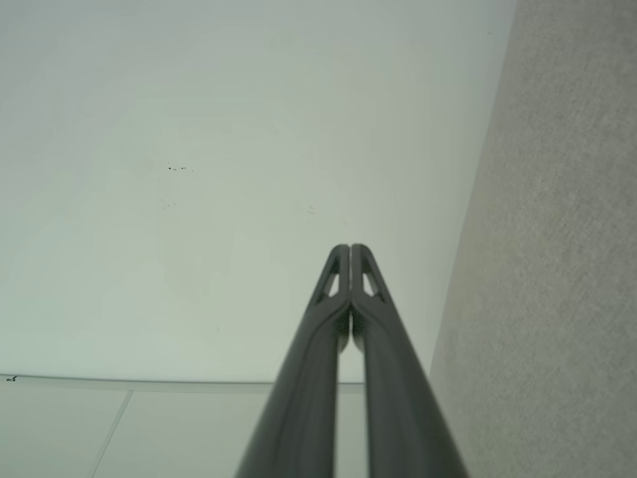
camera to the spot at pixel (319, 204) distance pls Around 61.6 cm.
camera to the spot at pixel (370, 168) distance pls Around 57.8 cm.
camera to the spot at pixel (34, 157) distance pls Around 59.6 cm.
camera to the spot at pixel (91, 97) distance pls Around 53.7 cm.
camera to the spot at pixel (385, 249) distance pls Around 65.2 cm.
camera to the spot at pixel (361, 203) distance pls Around 61.2 cm.
